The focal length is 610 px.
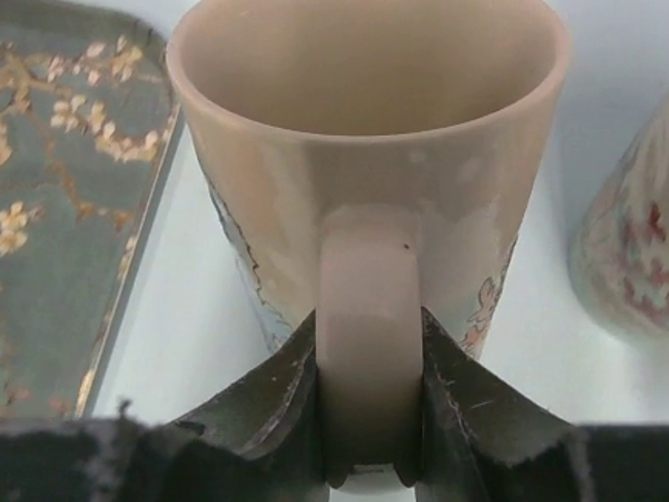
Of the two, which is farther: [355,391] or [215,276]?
[215,276]

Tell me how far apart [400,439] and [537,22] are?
0.11m

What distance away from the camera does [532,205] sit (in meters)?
0.26

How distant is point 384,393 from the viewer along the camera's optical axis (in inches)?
4.26

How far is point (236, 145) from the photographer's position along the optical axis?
0.12 m

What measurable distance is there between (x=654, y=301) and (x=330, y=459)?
10.9 centimetres

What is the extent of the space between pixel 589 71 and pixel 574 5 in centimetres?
3.5

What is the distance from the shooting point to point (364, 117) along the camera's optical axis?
0.617ft

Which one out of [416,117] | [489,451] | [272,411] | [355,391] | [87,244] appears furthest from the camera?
[87,244]

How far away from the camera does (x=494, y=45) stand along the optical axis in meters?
0.16

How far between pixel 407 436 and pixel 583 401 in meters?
0.16

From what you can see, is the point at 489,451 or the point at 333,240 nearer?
the point at 489,451

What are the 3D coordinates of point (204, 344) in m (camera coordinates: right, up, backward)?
(-0.056, -0.040, -0.266)

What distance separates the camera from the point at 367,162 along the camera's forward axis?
117 millimetres

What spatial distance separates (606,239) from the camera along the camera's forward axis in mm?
187

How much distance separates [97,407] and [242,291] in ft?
0.26

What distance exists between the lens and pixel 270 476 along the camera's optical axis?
0.05 m

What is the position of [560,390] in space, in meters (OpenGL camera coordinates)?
(0.094, -0.058, -0.243)

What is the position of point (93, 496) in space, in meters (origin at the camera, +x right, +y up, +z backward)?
(-0.013, -0.013, -0.033)

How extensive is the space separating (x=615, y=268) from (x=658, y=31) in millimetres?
152

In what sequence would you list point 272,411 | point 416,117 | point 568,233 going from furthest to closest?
1. point 568,233
2. point 416,117
3. point 272,411

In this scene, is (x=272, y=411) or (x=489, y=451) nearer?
(x=489, y=451)

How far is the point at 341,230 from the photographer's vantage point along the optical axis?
0.12 metres
